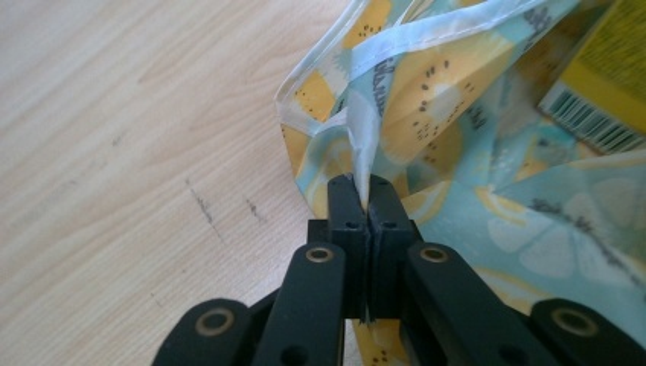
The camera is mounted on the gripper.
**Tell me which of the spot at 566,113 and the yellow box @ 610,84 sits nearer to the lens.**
The yellow box @ 610,84

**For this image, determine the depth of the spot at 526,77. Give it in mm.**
153 mm

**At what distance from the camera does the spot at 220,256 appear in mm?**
156 mm

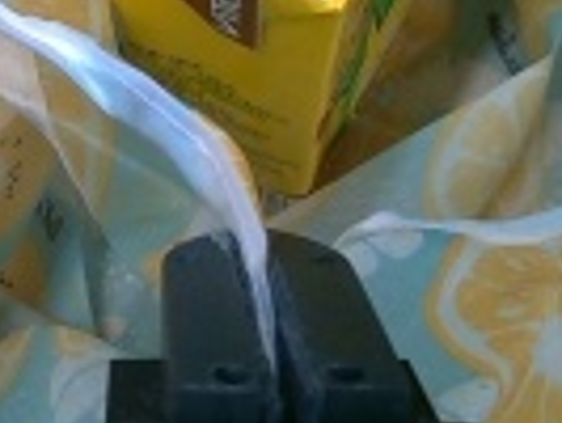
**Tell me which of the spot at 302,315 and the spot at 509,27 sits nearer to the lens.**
The spot at 302,315

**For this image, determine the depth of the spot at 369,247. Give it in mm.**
198 mm

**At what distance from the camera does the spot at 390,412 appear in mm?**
79 mm

